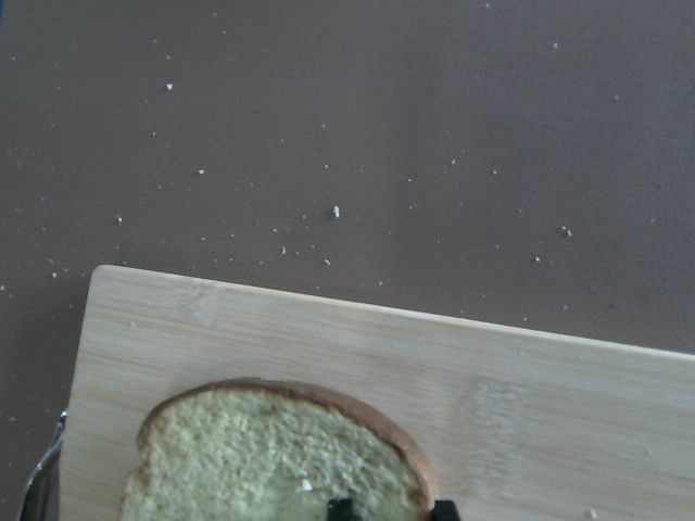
Which of the point at [522, 411] or the point at [323, 93] is the shorter distance from the camera?
the point at [522, 411]
Which of the point at [159, 180] or the point at [344, 330] is the shorter distance from the camera?
the point at [344, 330]
Which of the point at [168, 66] or the point at [450, 314] is the shorter distance from the camera?
the point at [450, 314]
Tell me the distance from the viewpoint to the point at [439, 190].
19.0 centimetres
Find the distance between the point at [450, 314] and the point at [168, 66].
16.3 centimetres
